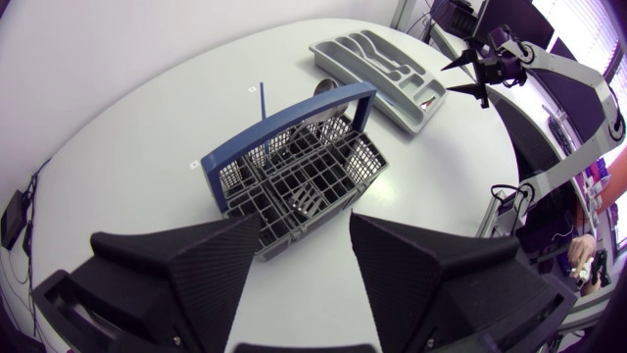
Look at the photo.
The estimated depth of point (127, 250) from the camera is 4 cm.
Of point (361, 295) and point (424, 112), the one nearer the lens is point (361, 295).
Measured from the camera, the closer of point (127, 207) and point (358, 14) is point (127, 207).
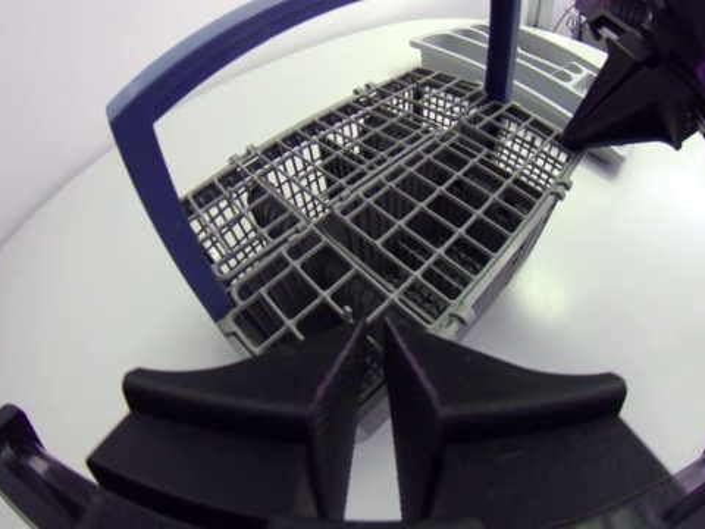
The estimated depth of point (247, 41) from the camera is 8 cm.
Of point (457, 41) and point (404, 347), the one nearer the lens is point (404, 347).
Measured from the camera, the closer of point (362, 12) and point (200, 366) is point (200, 366).
